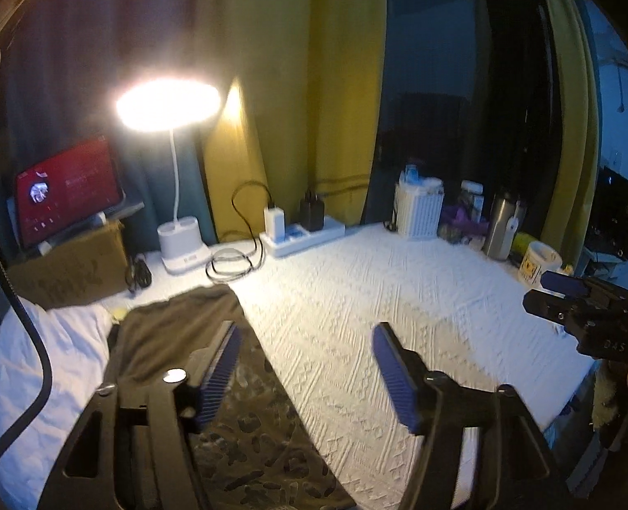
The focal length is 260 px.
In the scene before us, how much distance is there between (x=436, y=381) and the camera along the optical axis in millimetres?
69

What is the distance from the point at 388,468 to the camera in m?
0.182

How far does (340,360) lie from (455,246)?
42.7 centimetres

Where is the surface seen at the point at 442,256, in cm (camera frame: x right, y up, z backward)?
(28.6, -0.2, -51.7)

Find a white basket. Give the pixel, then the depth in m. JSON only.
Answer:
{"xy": [418, 207], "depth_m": 0.536}

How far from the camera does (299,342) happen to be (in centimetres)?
33.4

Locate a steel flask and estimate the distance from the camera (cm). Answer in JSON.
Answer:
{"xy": [505, 224], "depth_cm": 43.7}

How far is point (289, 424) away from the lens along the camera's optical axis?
216 mm

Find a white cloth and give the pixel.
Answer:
[74, 367]

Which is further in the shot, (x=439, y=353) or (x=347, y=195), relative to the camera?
(x=347, y=195)

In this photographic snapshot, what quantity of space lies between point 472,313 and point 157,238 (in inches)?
25.08

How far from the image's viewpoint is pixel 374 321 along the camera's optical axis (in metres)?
0.367

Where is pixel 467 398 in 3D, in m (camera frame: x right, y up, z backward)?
(0.049, -0.045, -0.061)

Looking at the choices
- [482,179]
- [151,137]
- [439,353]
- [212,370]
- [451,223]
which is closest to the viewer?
[212,370]

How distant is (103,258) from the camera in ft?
1.092

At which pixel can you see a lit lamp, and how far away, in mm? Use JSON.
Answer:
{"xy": [180, 245], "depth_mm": 466}

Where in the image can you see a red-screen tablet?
[66,191]

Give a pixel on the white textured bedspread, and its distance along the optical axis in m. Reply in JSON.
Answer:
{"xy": [391, 302], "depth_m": 0.402}

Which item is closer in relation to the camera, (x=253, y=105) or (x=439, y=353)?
(x=439, y=353)

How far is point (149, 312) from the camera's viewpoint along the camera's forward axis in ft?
1.011

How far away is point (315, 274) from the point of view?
1.535 ft

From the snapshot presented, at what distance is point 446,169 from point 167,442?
0.884 meters

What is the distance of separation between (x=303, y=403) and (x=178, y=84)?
473mm
